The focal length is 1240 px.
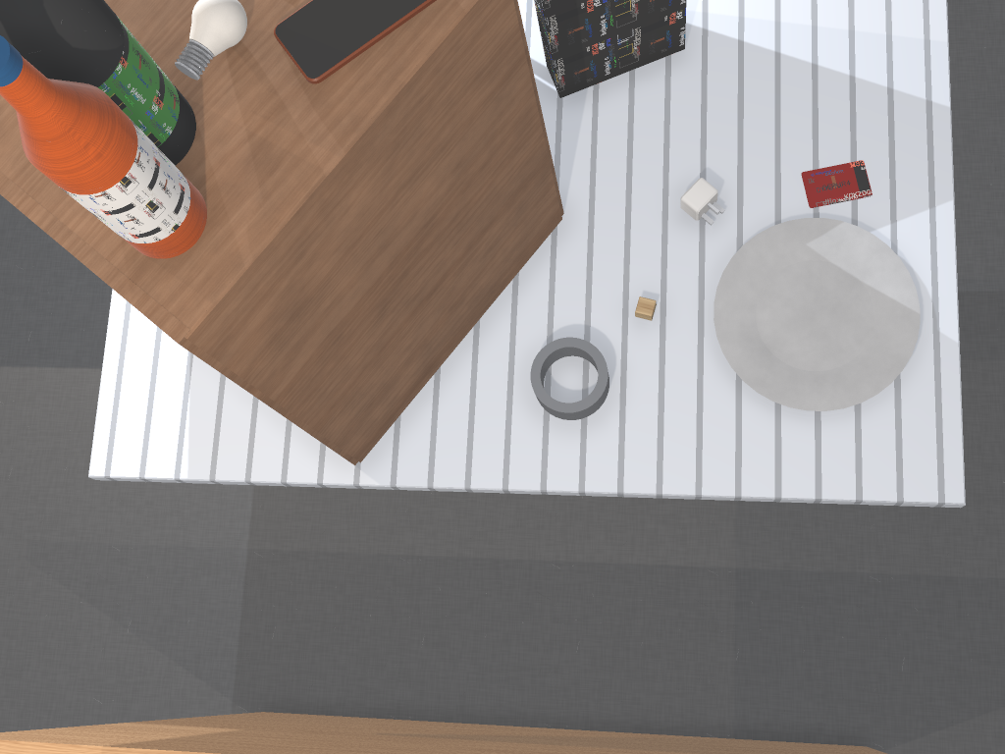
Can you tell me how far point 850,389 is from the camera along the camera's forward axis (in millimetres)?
1614

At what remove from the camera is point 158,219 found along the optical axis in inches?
40.42

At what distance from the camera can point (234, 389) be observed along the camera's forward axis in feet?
5.695

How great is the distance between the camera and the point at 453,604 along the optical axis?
8.336 ft

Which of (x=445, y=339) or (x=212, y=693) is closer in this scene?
(x=445, y=339)

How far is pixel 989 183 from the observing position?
2.606 metres

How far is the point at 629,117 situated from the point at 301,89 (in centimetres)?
74.1

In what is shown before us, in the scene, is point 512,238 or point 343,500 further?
point 343,500

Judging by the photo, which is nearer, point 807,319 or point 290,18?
point 290,18

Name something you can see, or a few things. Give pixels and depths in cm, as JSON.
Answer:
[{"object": "block", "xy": [645, 308], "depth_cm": 166.3}, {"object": "plate", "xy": [817, 314], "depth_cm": 165.1}]

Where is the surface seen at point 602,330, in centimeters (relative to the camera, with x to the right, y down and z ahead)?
(13.6, -6.3, 168.8)

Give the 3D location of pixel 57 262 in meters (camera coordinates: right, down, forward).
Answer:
(-1.019, -0.262, 2.840)

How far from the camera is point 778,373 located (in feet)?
5.360

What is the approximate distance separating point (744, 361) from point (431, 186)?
55.4cm

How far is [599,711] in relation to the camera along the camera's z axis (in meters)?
2.455

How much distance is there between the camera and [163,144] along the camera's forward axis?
108.1cm

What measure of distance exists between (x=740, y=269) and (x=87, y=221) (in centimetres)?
88.8

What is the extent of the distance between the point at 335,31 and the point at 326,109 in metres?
0.072
